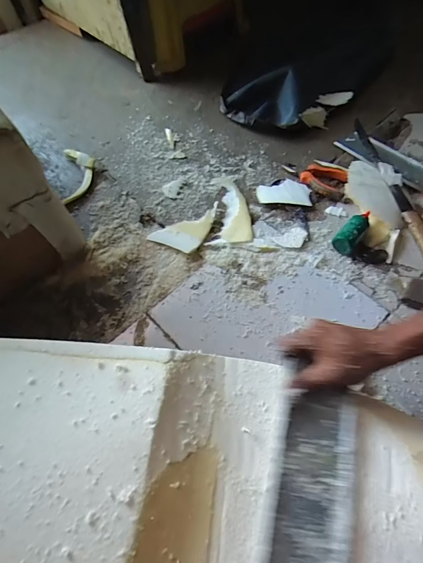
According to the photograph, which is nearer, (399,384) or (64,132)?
(399,384)

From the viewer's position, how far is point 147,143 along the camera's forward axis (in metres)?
0.789

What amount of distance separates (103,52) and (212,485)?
3.554 feet

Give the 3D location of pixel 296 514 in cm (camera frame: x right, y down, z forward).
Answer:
(8.4, 23.1, 33.2)

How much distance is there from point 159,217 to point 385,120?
2.048ft

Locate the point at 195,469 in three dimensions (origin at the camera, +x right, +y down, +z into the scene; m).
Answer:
(-0.016, 0.192, 0.343)

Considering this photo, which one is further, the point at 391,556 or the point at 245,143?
the point at 245,143

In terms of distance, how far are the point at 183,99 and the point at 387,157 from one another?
20.66 inches

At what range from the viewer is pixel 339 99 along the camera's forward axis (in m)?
0.807

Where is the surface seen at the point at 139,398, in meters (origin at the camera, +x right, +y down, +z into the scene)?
(-0.077, 0.126, 0.359)

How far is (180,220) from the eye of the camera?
2.220 feet

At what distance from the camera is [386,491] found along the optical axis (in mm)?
337

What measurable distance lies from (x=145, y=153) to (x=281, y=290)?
1.535 ft

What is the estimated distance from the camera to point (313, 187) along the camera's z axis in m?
0.686

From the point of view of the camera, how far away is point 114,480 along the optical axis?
321mm

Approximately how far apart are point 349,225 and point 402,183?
0.187 meters

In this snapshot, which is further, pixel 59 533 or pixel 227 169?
pixel 227 169

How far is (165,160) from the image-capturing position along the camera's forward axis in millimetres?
759

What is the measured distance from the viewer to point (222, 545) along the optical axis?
32.3 centimetres

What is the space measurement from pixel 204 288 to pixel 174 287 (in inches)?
2.17

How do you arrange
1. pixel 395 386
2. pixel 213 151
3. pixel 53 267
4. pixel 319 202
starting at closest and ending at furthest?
1. pixel 395 386
2. pixel 53 267
3. pixel 319 202
4. pixel 213 151

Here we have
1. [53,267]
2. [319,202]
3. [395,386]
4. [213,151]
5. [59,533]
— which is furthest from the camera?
[213,151]

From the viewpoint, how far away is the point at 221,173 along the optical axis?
2.415ft
